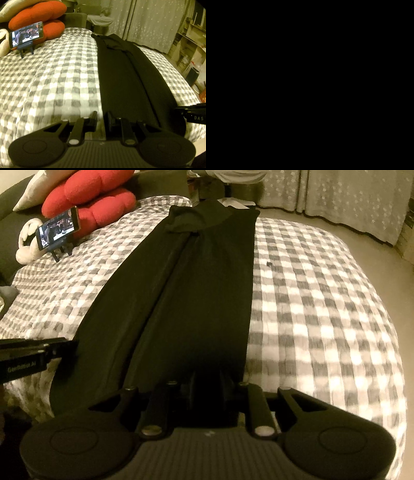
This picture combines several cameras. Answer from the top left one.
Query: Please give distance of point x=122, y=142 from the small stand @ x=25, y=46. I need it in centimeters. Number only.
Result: 43.4
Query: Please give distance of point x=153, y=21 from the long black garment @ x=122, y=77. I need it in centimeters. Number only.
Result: 205.0
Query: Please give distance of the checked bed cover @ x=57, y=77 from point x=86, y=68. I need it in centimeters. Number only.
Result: 7.9
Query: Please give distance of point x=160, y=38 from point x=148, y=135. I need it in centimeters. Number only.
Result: 234.5
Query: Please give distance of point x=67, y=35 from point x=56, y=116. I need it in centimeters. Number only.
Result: 49.0
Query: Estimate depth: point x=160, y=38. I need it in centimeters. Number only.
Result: 162.4
